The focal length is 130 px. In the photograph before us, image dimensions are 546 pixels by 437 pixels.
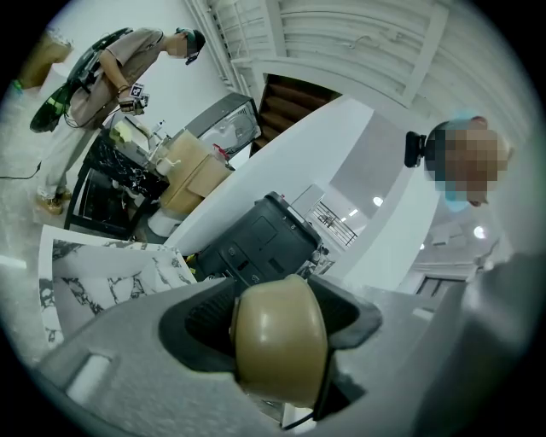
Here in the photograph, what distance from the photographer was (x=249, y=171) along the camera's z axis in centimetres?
84.1

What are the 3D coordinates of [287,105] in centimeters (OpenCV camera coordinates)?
(23.9, -175.6, 164.4)

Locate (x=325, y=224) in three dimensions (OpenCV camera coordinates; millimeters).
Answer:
(2026, 309, 4732)

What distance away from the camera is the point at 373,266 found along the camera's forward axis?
1.267ft

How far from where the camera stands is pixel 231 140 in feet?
4.72

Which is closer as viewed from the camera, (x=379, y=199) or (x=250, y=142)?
(x=250, y=142)

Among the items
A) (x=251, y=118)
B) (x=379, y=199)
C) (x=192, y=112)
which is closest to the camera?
(x=251, y=118)

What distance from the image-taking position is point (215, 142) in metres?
1.30

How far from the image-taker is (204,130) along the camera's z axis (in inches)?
45.37

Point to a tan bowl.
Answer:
[279, 339]

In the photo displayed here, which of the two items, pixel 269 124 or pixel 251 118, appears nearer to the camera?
pixel 251 118

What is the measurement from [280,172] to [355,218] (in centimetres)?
444.7

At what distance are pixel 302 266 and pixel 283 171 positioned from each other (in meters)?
0.83

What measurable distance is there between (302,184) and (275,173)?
87.0cm

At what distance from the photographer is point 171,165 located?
66.0 cm

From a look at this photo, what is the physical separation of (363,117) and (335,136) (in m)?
0.97

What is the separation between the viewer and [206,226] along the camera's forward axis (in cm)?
90.1

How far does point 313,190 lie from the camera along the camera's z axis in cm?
222.2
